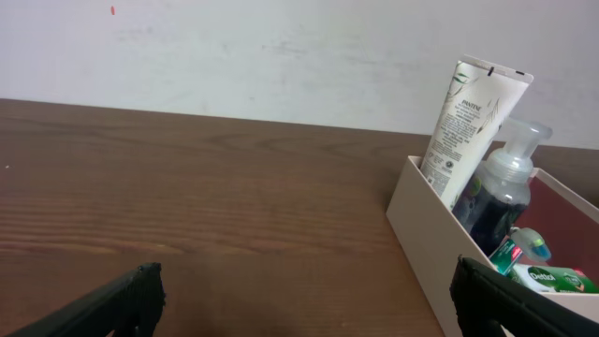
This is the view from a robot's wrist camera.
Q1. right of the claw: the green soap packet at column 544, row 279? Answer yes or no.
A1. yes

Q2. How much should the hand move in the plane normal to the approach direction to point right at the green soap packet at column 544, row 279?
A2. right: 0.248 m; down: 0.165 m

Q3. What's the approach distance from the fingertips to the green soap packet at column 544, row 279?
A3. 0.157 m

